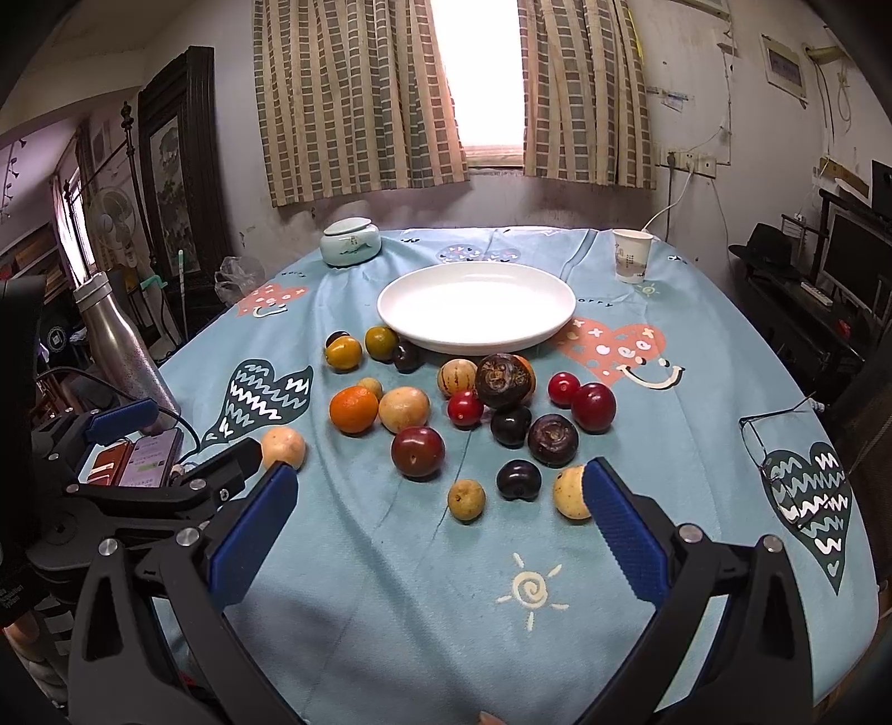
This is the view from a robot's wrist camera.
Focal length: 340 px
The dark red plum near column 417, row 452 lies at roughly 10 in from the camera.
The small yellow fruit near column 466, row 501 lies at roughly 8 in from the camera.
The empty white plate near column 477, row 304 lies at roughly 19 in from the camera.
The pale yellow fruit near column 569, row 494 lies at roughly 8 in from the camera.
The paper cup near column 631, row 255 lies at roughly 19 in from the camera.
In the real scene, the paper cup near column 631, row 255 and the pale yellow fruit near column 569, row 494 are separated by 18 in, point to point.
